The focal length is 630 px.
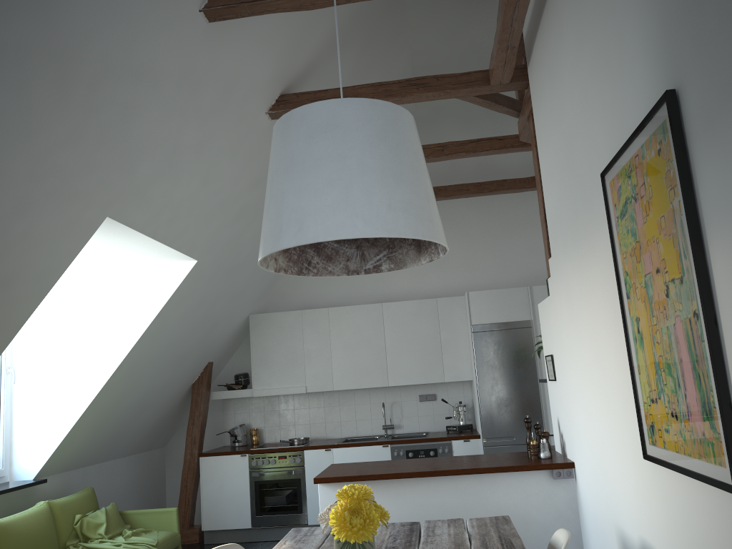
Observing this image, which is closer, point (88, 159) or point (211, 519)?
point (88, 159)

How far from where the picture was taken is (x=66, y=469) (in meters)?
5.44

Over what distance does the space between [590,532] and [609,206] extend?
6.96 ft

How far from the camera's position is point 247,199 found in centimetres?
524

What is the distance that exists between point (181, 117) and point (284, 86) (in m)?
1.07

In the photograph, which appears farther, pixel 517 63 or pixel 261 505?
pixel 261 505

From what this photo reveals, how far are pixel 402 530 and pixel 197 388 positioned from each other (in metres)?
4.28

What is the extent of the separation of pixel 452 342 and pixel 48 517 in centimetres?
404

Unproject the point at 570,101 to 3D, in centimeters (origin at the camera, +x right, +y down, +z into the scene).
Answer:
(105, -89, 324)

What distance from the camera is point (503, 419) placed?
248 inches

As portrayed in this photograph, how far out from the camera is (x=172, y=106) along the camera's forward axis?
364cm

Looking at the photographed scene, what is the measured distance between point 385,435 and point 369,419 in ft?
0.94

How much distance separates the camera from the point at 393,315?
6.92 meters

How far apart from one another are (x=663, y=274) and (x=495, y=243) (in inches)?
209

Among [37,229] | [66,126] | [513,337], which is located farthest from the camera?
[513,337]

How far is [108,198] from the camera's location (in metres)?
3.65

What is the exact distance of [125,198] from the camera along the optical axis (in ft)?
12.4

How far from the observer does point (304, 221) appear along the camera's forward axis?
2042mm

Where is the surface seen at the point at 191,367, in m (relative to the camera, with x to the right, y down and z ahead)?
(-1.80, 0.95, 6.54)

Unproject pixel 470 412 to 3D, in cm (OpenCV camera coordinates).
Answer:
(117, 155, 710)

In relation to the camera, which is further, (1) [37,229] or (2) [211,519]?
(2) [211,519]

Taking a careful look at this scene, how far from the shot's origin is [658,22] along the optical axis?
6.63 feet

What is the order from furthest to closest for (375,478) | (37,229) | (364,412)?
(364,412)
(375,478)
(37,229)
